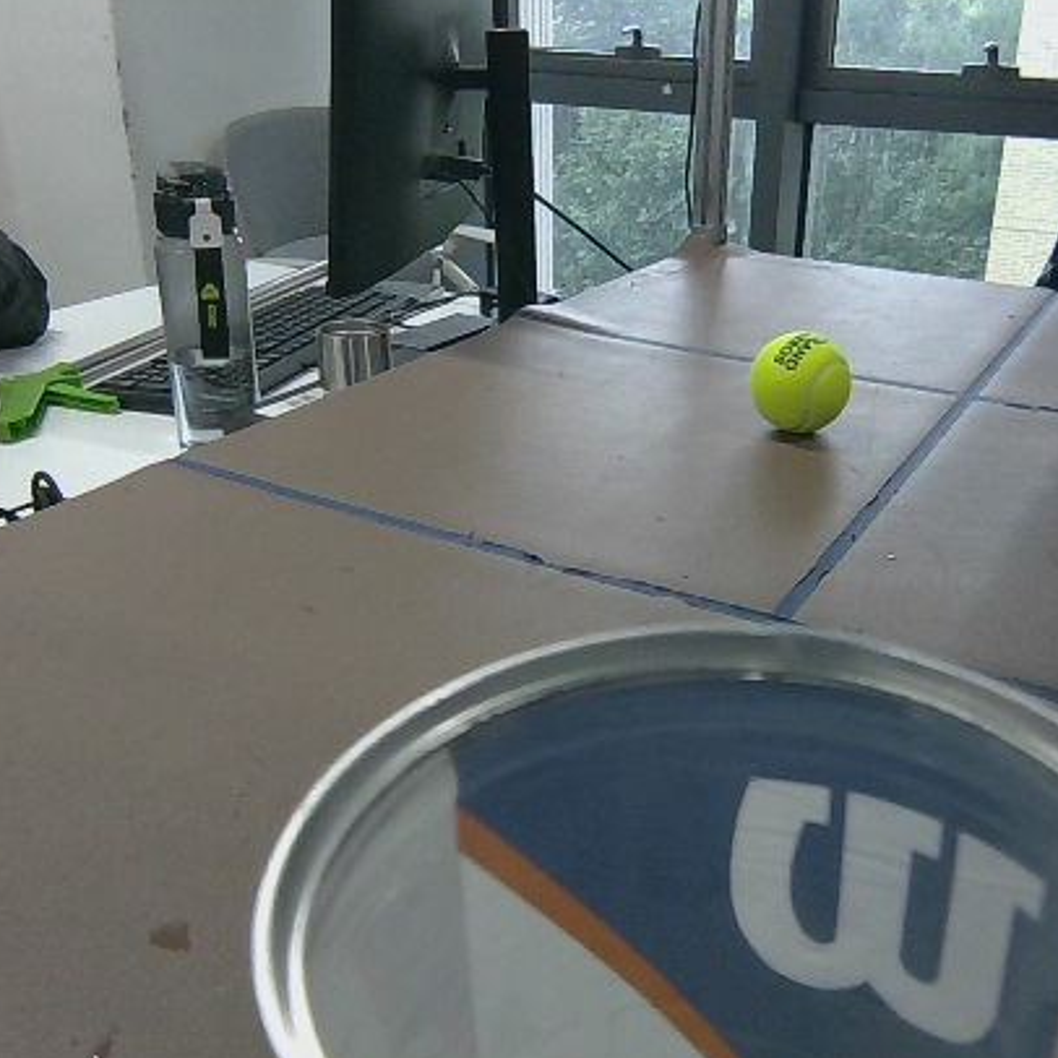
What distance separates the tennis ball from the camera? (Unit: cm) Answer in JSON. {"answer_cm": 78.2}
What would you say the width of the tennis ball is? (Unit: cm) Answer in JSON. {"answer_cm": 6.4}
